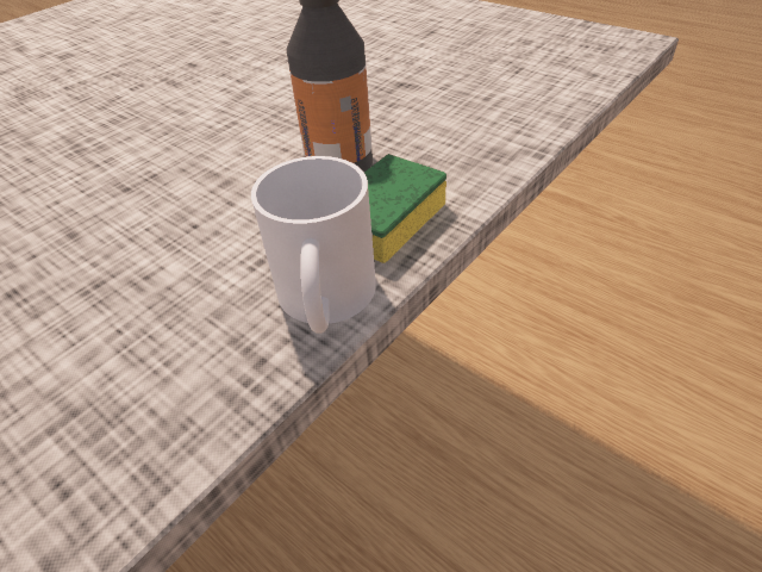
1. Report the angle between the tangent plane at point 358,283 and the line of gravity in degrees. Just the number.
0
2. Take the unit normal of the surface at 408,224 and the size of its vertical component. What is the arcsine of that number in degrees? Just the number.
1
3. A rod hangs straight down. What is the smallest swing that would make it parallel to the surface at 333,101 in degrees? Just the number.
0
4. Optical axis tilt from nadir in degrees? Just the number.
46
